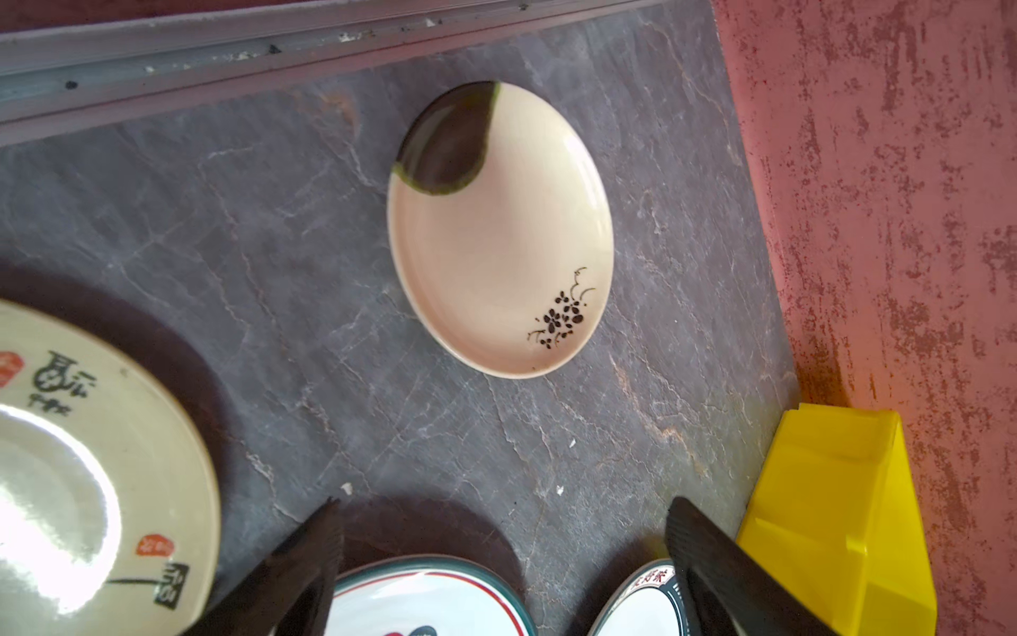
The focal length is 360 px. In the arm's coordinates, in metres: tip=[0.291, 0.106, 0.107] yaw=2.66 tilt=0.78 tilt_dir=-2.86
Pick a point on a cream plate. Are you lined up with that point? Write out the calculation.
Cream plate: pixel (81, 485)
Going straight down, the gripper lands at: (388, 432)
Error right in the picture ≈ -0.101 m
Error up in the picture ≈ 0.000 m
Picture right, in the arm's axes = (cos(yaw), sin(yaw)) = (cos(2.66), sin(2.66)) = (-0.886, 0.463)
Picture up, in the arm's axes = (-sin(yaw), cos(yaw)) = (-0.463, -0.886)
Move = error right × picture right + error up × picture up = -0.101 × (-0.886, 0.463) + 0.000 × (-0.463, -0.886) = (0.089, -0.047) m
New position = tip + move = (0.291, 0.106) + (0.089, -0.047) = (0.380, 0.059) m
Distance to move = √(0.089² + (-0.047)²) = 0.101 m
Lined up (within 0.02 m)? 0.101 ≥ 0.02, so no
